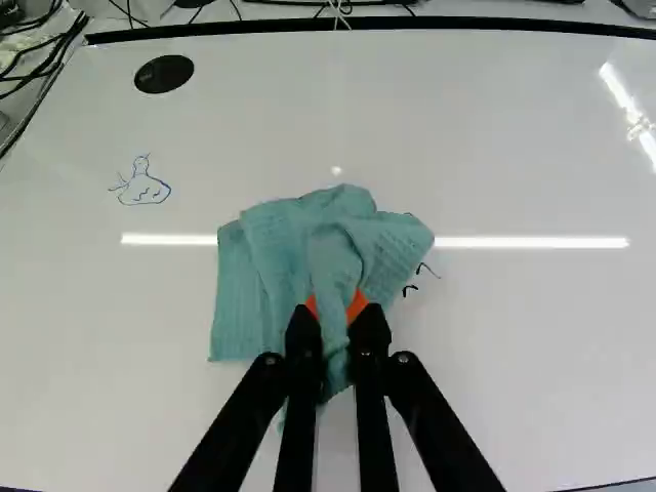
Query: what depth is the surface at (237, 364) at
Tell me briefly.
Result: The distance from the camera to the surface at (237, 364) is 21.2cm.
Query: Find the real distance, not the image one, between the surface at (242, 302) and the surface at (237, 364). Tell me briefly.
Result: A straight line from the surface at (242, 302) to the surface at (237, 364) would be 5.8cm long.
Query: How much distance separates the camera from the surface at (422, 288)? Tell me briefly.
Result: The distance from the camera to the surface at (422, 288) is 23.8cm.
Query: Need to know if the surface at (242, 302) is further from the camera than the surface at (192, 295).
Result: Nope.
Query: What's the depth to the surface at (55, 226)? Tell me briefly.
Result: From the viewpoint of this photo, the surface at (55, 226) is 26.9cm away.
Query: What distance is the surface at (573, 269) from the camera at? Tell me briefly.
Result: Along the camera's viewing axis, the surface at (573, 269) is 24.3cm out.
Query: How much is the distance from the surface at (573, 269) to the surface at (538, 334)? Tell me briefly.
Result: The distance of the surface at (573, 269) from the surface at (538, 334) is about 8.4cm.
Query: What's the distance to the surface at (538, 334) from the camera position? Tell me briefly.
Result: From the viewpoint of this photo, the surface at (538, 334) is 22.0cm away.
